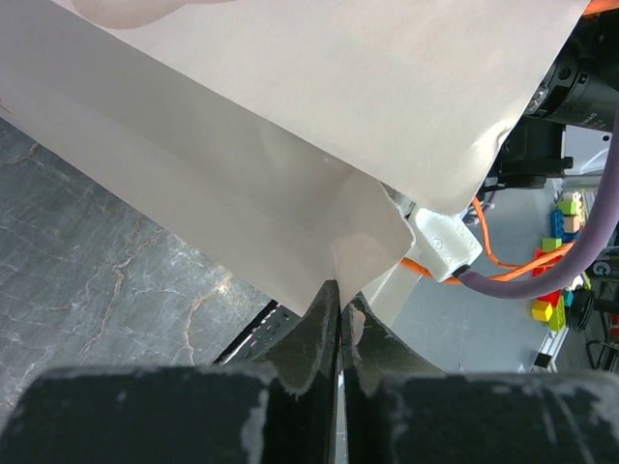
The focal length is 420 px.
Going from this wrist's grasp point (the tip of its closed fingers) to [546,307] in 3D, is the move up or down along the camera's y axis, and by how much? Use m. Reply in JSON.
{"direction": "down", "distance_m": 0.120}

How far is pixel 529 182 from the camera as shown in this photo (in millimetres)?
469

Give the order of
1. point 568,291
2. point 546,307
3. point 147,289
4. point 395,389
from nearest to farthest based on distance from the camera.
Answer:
point 395,389
point 147,289
point 546,307
point 568,291

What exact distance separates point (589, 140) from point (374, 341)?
549 millimetres

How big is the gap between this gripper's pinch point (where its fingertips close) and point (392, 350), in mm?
67

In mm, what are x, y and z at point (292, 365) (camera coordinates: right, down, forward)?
(-3, 24, 75)

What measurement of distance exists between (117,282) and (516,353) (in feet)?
2.17

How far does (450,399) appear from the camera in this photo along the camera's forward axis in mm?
31

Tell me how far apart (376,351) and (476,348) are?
0.60m

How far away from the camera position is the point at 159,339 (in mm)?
327

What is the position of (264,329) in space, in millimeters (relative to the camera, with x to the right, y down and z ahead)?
(-40, 89, 385)

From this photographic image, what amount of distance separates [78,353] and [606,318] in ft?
13.65

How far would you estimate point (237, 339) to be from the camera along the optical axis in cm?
36.8

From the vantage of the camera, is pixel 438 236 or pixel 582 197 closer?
pixel 438 236

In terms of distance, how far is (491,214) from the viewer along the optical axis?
61.9 centimetres

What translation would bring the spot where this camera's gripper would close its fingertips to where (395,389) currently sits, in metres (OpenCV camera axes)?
(-0.004, -0.007, -0.117)

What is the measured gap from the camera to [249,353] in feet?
1.24

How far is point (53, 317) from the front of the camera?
0.933 ft

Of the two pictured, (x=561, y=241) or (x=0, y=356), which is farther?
(x=561, y=241)

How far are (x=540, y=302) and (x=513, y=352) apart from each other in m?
0.11

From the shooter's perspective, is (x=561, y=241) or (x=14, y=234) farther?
(x=561, y=241)

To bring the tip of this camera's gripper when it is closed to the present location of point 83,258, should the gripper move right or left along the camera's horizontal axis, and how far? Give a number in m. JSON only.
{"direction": "left", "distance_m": 0.162}

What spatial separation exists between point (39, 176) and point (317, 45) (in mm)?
245

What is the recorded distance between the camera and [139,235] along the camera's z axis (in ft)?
1.03

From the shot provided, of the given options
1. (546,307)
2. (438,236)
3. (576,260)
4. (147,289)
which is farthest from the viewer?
(546,307)

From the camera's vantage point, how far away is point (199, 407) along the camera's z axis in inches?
1.26

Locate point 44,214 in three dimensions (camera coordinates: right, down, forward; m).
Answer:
(-0.167, -0.011, 0.278)
